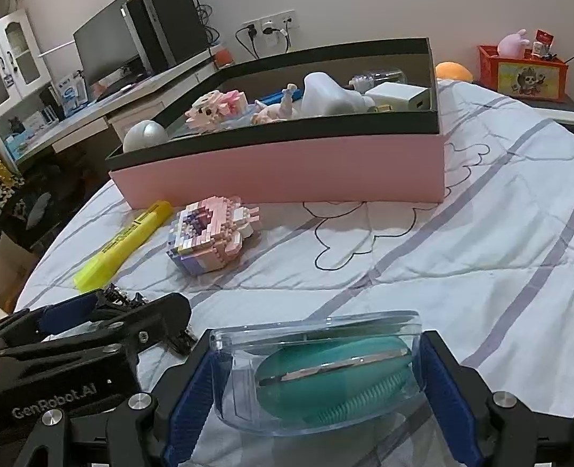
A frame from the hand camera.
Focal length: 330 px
Query: Depth comparison between pixel (67, 90) and pixel (507, 305): which is farther?
Result: Pixel (67, 90).
Query: Of pixel (465, 448) and pixel (109, 81), which is a longer way from the camera?
Result: Pixel (109, 81).
Query: Estimate depth: pixel (143, 359).
Result: Roughly 16 centimeters.
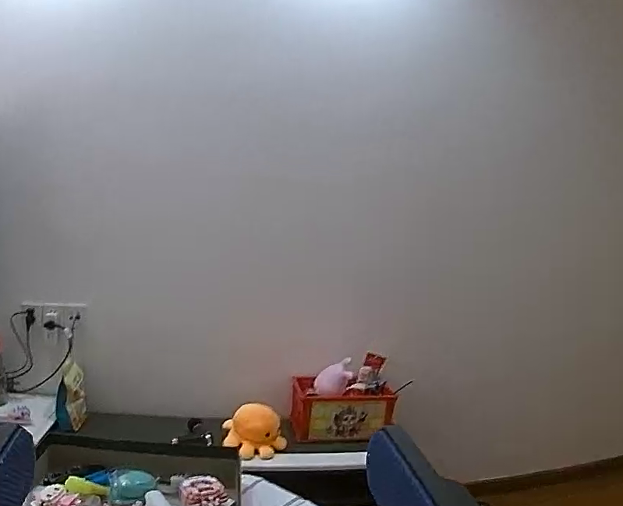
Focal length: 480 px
Query: Depth comparison between pixel (217, 327) and pixel (596, 210): which is farther?
Result: Pixel (596, 210).
Query: Estimate depth: pixel (516, 495).
Result: Roughly 183 centimeters.
